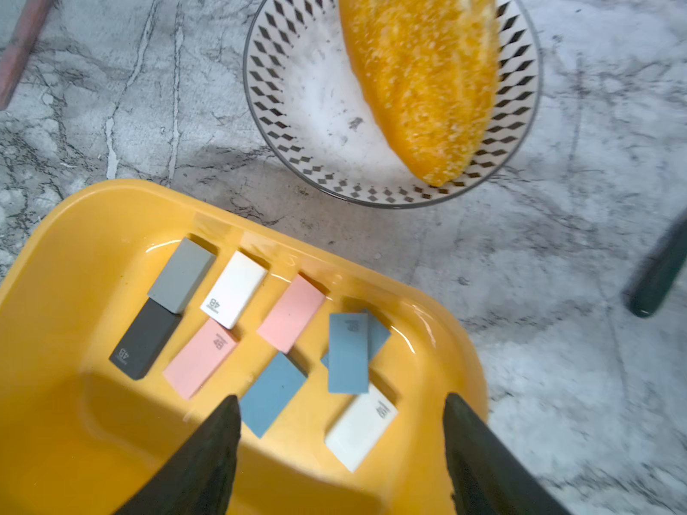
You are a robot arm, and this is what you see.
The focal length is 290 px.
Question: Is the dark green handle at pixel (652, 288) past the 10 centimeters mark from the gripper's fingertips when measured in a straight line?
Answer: Yes

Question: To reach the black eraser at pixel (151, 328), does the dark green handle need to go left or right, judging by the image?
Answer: Left

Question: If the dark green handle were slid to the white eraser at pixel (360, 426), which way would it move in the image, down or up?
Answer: Down

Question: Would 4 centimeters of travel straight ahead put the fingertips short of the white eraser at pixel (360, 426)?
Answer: Yes

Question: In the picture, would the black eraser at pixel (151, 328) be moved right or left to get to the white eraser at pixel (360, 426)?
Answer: Right

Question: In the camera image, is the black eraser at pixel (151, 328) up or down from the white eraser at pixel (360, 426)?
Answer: Up

